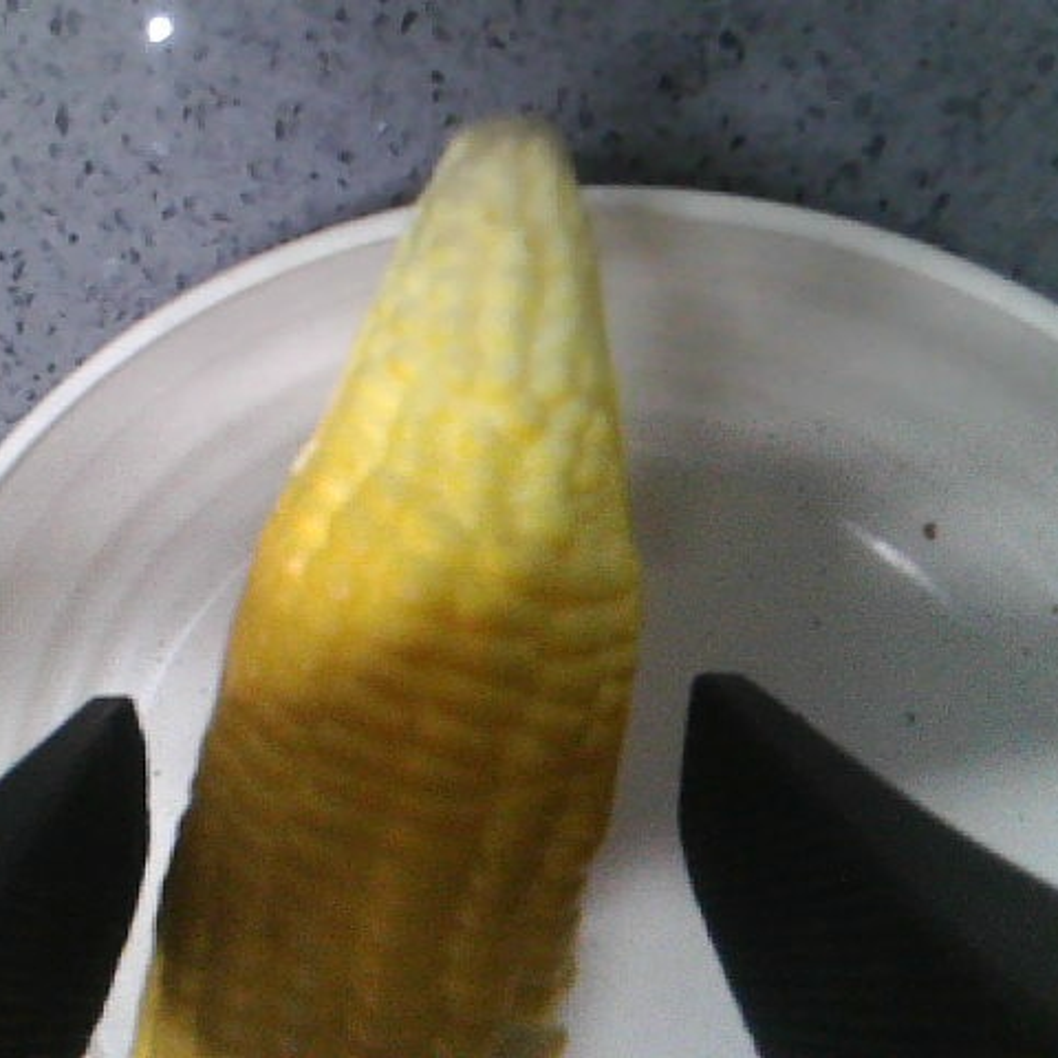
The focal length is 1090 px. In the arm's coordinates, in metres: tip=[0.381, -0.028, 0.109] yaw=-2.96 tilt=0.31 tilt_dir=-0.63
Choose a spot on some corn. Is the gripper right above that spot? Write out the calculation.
Corn: pixel (391, 832)
Spot straight below the gripper: (417, 749)
Offset right in the image ≈ 0.002 m
Offset up in the image ≈ 0.001 m
Image right, in the arm's axes = (cos(yaw), sin(yaw)) = (cos(-2.96), sin(-2.96)) = (-0.984, -0.181)
Image up, in the arm's axes = (-sin(yaw), cos(yaw)) = (0.181, -0.984)
Move = offset right × image right + offset up × image up = 0.002 × (-0.984, -0.181) + 0.001 × (0.181, -0.984) = (-0.002, -0.001) m
Goal = tip + move = (0.381, -0.028) + (-0.002, -0.001) = (0.379, -0.029) m
Distance to move = √((-0.002)² + (-0.001)²) = 0.002 m
Lined up (within 0.02 m)? 0.002 < 0.02, so yes
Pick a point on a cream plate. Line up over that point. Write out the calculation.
Cream plate: pixel (887, 450)
Spot straight below the gripper: (417, 749)
Offset right in the image ≈ 0.051 m
Offset up in the image ≈ 0.032 m
Image right, in the arm's axes = (cos(yaw), sin(yaw)) = (cos(-2.96), sin(-2.96)) = (-0.984, -0.181)
Image up, in the arm's axes = (-sin(yaw), cos(yaw)) = (0.181, -0.984)
Move = offset right × image right + offset up × image up = 0.051 × (-0.984, -0.181) + 0.032 × (0.181, -0.984) = (-0.044, -0.041) m
Goal = tip + move = (0.381, -0.028) + (-0.044, -0.041) = (0.337, -0.069) m
Distance to move = √((-0.044)² + (-0.041)²) = 0.060 m
Lined up to begin with (within 0.02 m)? 0.060 ≥ 0.02, so no
